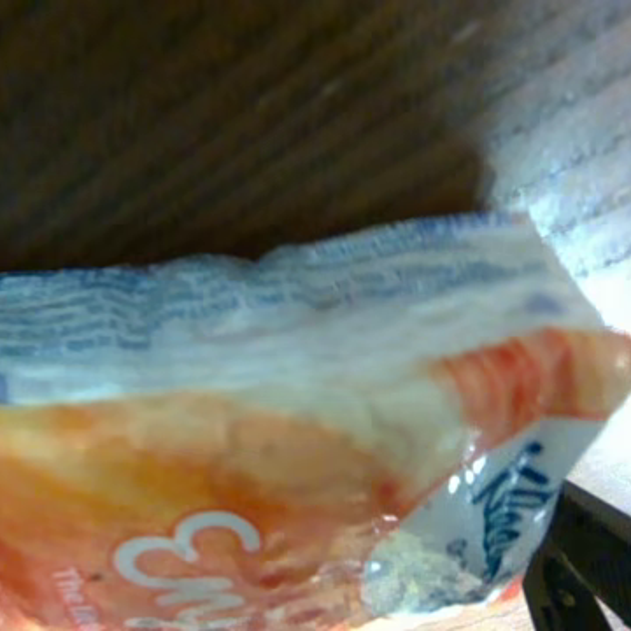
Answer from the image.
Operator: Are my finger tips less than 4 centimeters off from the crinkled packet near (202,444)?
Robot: no
